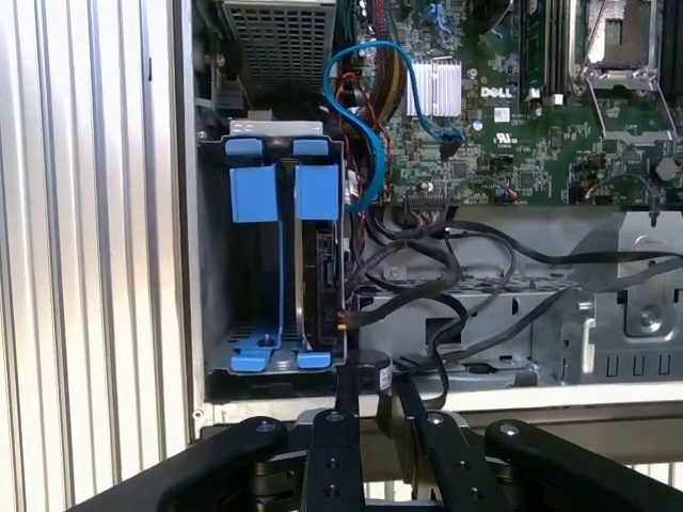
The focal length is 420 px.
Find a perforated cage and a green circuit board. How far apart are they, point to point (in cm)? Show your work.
Perforated cage: pixel (283, 36), depth ≈ 22.4 cm
Green circuit board: pixel (546, 149), depth ≈ 36.2 cm
Gap in the image plane ≈ 20.9 cm
Depth gap = 36.2 - 22.4 = 13.8 cm
Total distance = √(gap in the image plane² + depth gap²) = √(20.9² + 13.8²) = 25.0 cm
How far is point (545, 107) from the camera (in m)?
0.36
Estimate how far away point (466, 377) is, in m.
0.26
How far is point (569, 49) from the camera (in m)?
0.35
